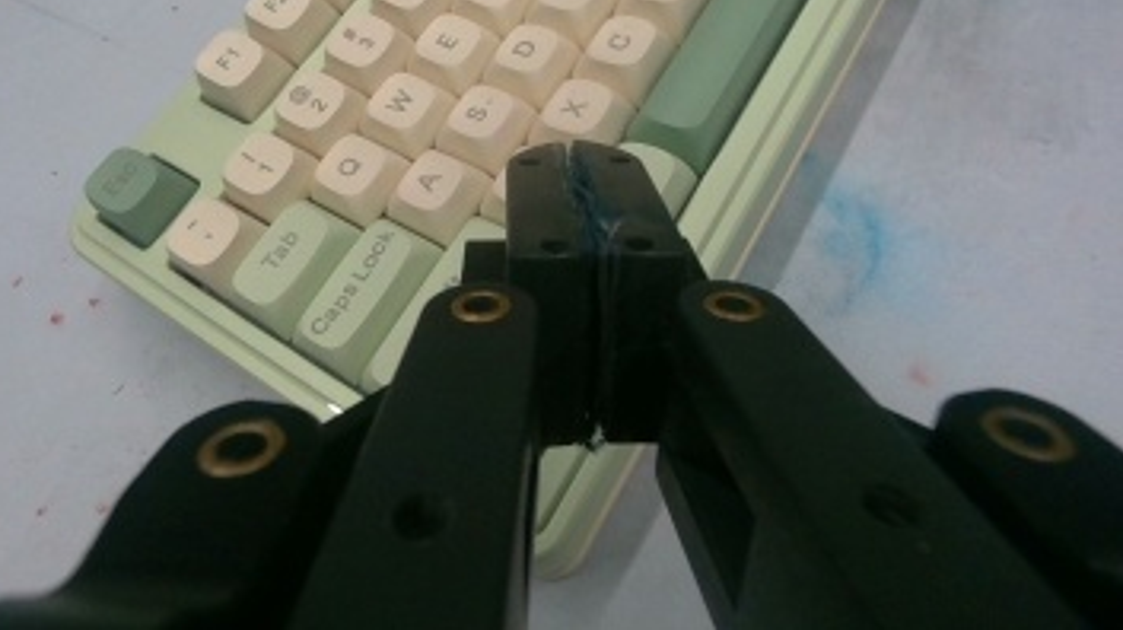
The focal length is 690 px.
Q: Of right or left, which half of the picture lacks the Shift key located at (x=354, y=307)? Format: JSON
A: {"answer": "right"}
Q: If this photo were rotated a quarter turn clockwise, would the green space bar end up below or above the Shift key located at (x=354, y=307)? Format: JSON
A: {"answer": "below"}
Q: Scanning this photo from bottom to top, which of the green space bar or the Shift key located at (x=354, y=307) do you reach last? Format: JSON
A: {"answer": "the green space bar"}
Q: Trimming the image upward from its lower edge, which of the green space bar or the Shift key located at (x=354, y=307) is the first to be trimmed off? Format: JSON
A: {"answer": "the Shift key"}
